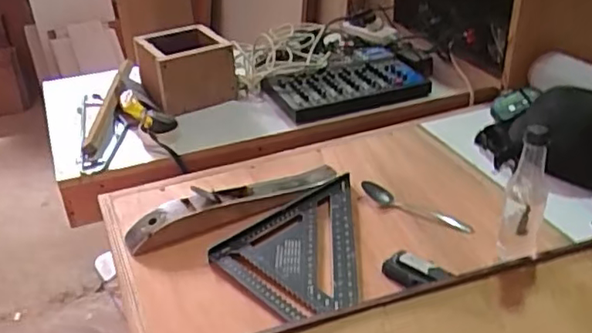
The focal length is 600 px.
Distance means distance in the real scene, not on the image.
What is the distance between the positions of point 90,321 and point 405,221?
131.9 cm

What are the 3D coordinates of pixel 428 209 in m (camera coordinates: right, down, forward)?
(0.221, 0.071, 1.000)

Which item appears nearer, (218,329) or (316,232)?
(218,329)

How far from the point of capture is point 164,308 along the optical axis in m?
0.82

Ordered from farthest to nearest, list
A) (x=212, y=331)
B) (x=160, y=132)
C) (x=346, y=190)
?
(x=160, y=132), (x=346, y=190), (x=212, y=331)

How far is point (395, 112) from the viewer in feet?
4.33

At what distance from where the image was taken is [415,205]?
39.69 inches

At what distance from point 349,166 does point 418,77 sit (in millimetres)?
398

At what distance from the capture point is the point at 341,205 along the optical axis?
3.278 ft

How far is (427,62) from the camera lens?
1486 mm

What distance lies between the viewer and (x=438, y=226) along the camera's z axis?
0.96m

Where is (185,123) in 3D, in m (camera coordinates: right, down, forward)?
(-0.228, -0.088, 1.257)

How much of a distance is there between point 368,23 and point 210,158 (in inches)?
26.76

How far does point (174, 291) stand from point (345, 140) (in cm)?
49.7

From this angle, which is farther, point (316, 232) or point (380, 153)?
point (380, 153)

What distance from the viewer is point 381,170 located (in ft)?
3.46

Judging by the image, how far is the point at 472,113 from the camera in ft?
4.24

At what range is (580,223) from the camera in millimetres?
936

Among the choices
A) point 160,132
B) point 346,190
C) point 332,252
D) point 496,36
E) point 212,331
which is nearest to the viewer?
point 212,331

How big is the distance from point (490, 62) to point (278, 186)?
690mm

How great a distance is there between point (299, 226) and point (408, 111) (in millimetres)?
501

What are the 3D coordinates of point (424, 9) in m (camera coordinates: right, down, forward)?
(0.354, -0.431, 1.651)
